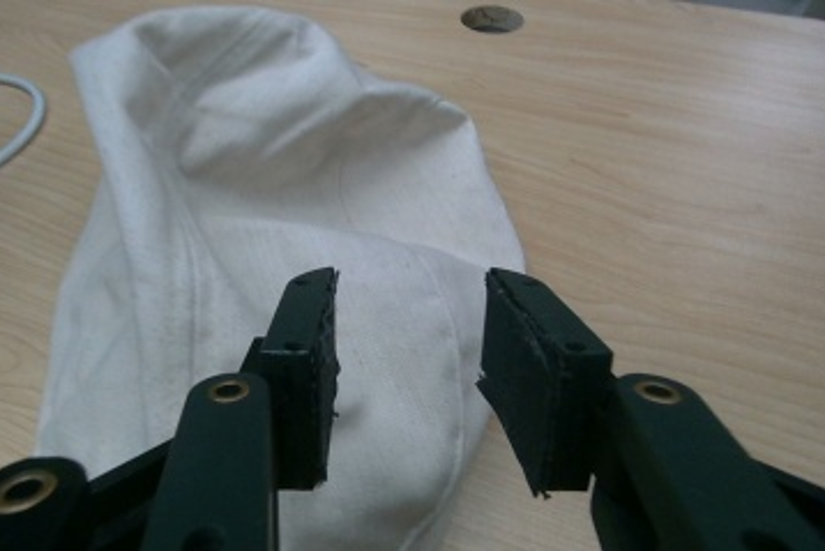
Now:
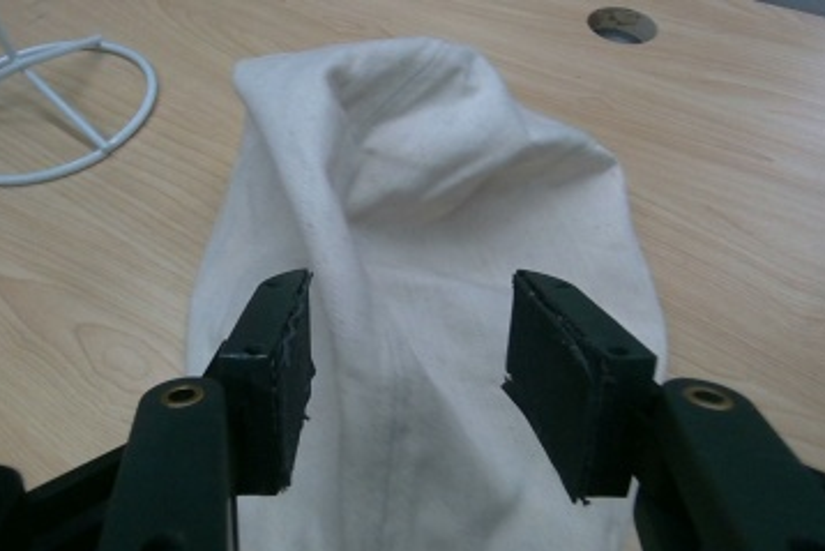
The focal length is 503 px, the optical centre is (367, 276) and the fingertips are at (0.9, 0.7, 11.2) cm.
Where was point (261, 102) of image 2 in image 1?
[77, 61]
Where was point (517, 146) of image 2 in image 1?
[352, 97]
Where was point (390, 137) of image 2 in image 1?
[223, 95]
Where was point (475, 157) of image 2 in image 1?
[311, 109]
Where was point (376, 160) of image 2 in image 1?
[210, 116]
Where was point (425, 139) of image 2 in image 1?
[257, 95]
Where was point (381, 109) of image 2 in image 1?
[211, 70]
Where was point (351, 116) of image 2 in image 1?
[177, 74]
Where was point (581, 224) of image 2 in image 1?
[440, 176]
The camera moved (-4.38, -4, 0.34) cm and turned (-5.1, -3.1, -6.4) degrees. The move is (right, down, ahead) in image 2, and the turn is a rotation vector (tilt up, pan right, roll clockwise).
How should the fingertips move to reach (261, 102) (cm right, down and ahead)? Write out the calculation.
In image 1: (77, 61)
Lens distortion: small
Corrected for the turn = (77, 61) rotated by (5.1, 3.1, 6.4) degrees = (128, -18)
Parallax in x = 128 - 261 = -133 px
Pixels from centre = 128 - 367 = -239 px
Depth = (focal length * move right - pixels from centre * move ahead) / parallax = (503 * (-4.38) - (-239) * 0.34) / (-133) = (-2203.14 - (-81.26)) / (-133) = -2121.88 / (-133) = 16.0 cm
Right of the camera = (x - centre x) * depth / focal length = (261 - 367) * 16.0 / 503 = -3.4 cm
Down from the camera = (y - centre y) * depth / focal length = (102 - 276) * 16.0 / 503 = -5.5 cm
Offset = (right, down, depth) - fingertips = (-3.4, -5.5, 16.0) - (0.9, 0.7, 11.2) = (-4.3, -6.2, 4.8) cm
If I closed now, would that point be between the fingertips? no
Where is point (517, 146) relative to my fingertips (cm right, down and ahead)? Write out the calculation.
In image 1: (352, 97)
Lens distortion: small
Corrected for the turn = (352, 97) rotated by (5.1, 3.1, 6.4) degrees = (403, 46)
Parallax in x = 403 - 517 = -114 px
Pixels from centre = 403 - 367 = 36 px
Depth = (focal length * move right - pixels from centre * move ahead) / parallax = (503 * (-4.38) - 36 * 0.34) / (-114) = (-2203.14 - 12.24) / (-114) = -2215.38 / (-114) = 19.4 cm
Right of the camera = (x - centre x) * depth / focal length = (517 - 367) * 19.4 / 503 = 5.8 cm
Down from the camera = (y - centre y) * depth / focal length = (146 - 276) * 19.4 / 503 = -5.0 cm
Offset = (right, down, depth) - fingertips = (5.8, -5.0, 19.4) - (0.9, 0.7, 11.2) = (4.9, -5.7, 8.2) cm
If I closed now, would that point be between the fingertips? no
